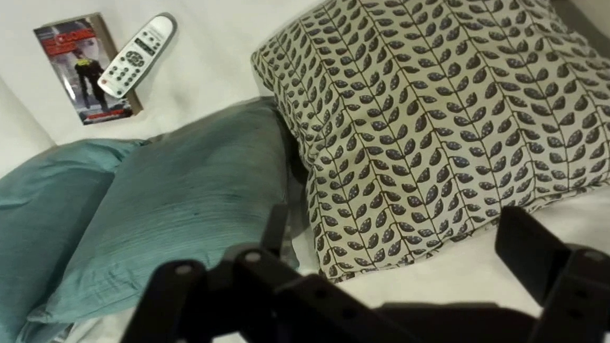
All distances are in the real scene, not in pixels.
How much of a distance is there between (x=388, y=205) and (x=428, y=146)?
8.4cm

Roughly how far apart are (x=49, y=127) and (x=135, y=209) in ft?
1.283

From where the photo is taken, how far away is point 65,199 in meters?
0.689

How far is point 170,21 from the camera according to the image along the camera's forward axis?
0.651m

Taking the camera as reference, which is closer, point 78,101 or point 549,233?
point 549,233

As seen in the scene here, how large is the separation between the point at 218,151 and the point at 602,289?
534mm

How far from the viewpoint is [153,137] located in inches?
30.21

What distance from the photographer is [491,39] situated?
1.478 feet

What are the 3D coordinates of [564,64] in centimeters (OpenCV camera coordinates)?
(29.3, -12.1, 42.8)

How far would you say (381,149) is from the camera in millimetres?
467

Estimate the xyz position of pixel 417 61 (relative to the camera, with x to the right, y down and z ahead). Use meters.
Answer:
(0.137, -0.134, 0.468)

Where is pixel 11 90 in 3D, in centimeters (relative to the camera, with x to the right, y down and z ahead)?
(-55.3, -15.3, 75.3)

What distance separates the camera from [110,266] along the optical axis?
509mm

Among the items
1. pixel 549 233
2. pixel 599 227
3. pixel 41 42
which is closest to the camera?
pixel 549 233

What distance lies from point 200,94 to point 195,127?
6.1 centimetres

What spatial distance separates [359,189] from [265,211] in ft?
0.428

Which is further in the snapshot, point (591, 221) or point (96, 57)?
point (96, 57)

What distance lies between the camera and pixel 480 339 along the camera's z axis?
0.083 meters

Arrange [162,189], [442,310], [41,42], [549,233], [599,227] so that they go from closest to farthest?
[442,310], [549,233], [599,227], [162,189], [41,42]

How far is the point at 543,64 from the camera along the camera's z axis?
1.414ft

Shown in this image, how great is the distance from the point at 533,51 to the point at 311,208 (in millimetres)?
324

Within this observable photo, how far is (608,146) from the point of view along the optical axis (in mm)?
418

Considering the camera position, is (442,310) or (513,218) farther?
(513,218)
